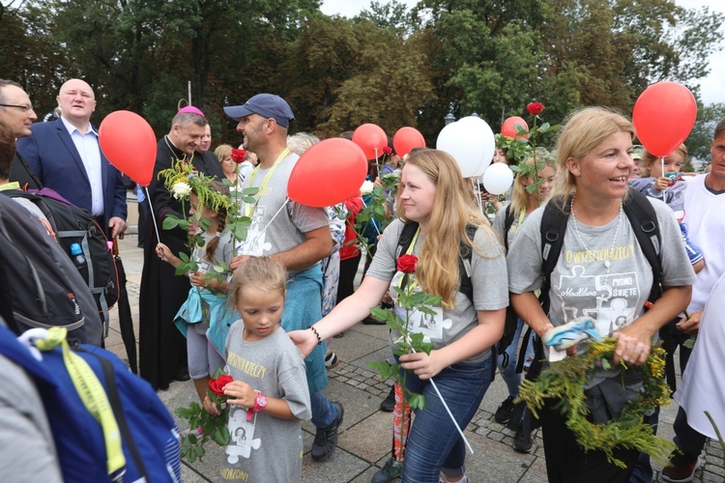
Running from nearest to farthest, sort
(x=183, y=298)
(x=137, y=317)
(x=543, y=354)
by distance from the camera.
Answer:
1. (x=543, y=354)
2. (x=183, y=298)
3. (x=137, y=317)

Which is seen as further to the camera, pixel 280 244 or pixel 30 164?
pixel 30 164

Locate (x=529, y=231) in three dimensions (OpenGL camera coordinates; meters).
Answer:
(0.71, 0.04, -2.07)

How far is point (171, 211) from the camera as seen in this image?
377cm

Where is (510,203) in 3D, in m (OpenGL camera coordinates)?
(1.08, 0.28, -3.51)

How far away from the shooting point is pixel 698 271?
2682mm

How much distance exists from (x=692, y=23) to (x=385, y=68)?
22840 millimetres

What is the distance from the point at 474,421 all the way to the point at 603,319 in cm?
194

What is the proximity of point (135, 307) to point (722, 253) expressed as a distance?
245 inches

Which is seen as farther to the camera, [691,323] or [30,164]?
[30,164]

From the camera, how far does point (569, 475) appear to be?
6.61 ft

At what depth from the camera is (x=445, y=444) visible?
2076mm

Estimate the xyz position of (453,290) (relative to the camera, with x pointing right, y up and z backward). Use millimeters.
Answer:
(389, -208, -2064)

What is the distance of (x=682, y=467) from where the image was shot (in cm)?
286

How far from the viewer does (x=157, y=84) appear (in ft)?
69.5

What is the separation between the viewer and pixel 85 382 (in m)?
1.01

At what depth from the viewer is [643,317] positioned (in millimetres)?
1937

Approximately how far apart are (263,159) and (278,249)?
596mm

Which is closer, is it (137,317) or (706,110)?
(137,317)

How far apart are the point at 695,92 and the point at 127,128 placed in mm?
36960

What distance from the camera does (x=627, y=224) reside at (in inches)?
77.0

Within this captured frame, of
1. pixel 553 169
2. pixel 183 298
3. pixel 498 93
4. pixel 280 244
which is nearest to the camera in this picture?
pixel 280 244

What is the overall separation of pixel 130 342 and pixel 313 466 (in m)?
1.98
